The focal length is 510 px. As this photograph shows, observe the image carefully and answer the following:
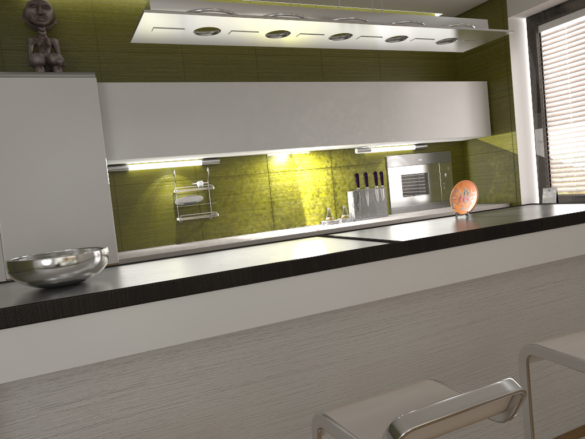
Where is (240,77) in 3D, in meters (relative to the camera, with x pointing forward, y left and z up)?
(3.51, 0.36, 0.98)

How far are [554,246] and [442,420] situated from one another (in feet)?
4.47

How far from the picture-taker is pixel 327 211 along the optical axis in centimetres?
381

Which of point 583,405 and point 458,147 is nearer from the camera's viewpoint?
point 583,405

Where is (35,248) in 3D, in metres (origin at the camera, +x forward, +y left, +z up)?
(2.56, 1.30, -0.15)

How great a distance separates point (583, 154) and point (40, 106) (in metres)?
3.51

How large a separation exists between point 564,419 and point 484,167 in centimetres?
217

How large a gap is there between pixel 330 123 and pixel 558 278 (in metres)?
1.69

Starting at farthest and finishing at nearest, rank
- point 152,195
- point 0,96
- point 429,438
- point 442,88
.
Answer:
1. point 442,88
2. point 152,195
3. point 0,96
4. point 429,438

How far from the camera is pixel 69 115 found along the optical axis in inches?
103

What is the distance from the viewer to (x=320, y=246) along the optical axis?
201 cm

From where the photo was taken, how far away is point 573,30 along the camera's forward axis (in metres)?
3.56

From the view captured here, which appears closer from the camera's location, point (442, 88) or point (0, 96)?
point (0, 96)

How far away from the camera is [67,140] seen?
8.60ft

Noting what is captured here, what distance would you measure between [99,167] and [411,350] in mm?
1819

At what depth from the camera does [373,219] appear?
12.1ft

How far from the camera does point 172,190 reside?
3.31 metres

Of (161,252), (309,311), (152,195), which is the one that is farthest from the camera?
(152,195)

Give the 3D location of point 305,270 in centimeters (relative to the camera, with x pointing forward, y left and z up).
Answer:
(170, -4, -17)

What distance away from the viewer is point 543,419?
8.20 feet

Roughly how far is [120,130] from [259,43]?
1.14 metres

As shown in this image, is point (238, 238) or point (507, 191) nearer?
point (238, 238)

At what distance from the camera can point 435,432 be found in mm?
1193
